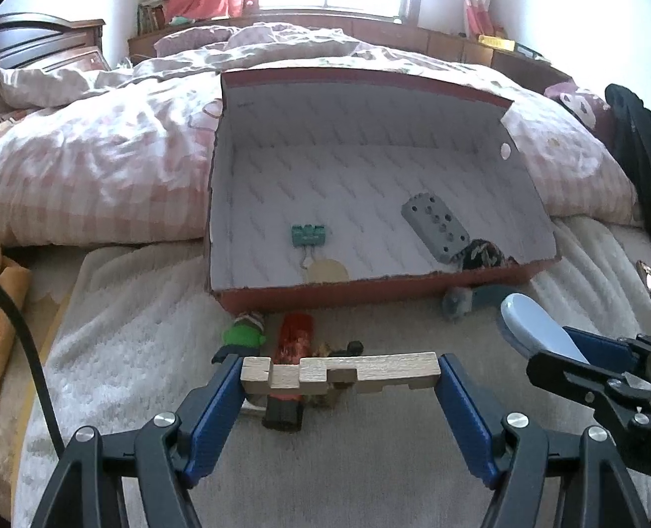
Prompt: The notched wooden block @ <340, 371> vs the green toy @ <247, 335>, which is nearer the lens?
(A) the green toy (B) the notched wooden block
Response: (B) the notched wooden block

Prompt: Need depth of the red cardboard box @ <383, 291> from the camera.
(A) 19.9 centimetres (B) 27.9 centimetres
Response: (A) 19.9 centimetres

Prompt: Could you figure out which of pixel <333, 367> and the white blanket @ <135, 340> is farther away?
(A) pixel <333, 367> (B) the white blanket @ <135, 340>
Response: (B) the white blanket @ <135, 340>

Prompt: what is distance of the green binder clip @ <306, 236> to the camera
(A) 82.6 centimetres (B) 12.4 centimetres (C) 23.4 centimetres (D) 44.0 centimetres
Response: (C) 23.4 centimetres

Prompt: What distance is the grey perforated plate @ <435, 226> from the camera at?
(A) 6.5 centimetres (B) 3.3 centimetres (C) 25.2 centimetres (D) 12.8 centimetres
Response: (C) 25.2 centimetres

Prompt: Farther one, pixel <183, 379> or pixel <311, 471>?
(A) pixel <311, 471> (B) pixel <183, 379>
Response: (B) pixel <183, 379>

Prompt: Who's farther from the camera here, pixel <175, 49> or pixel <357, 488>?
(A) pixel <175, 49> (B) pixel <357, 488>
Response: (A) pixel <175, 49>

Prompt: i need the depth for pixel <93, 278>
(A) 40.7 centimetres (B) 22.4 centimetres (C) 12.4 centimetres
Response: (B) 22.4 centimetres

